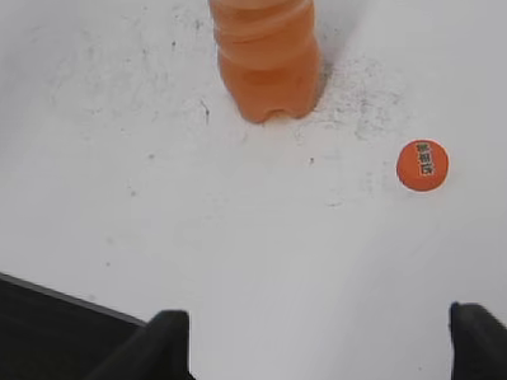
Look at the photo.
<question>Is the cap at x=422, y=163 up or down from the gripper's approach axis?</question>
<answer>You'd move down.</answer>
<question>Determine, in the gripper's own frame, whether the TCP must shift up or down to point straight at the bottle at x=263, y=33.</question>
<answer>It's up in the gripper's frame.</answer>
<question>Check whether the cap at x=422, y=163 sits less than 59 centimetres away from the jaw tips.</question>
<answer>Yes.</answer>
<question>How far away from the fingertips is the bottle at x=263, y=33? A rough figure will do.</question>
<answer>It measures 0.23 metres.</answer>
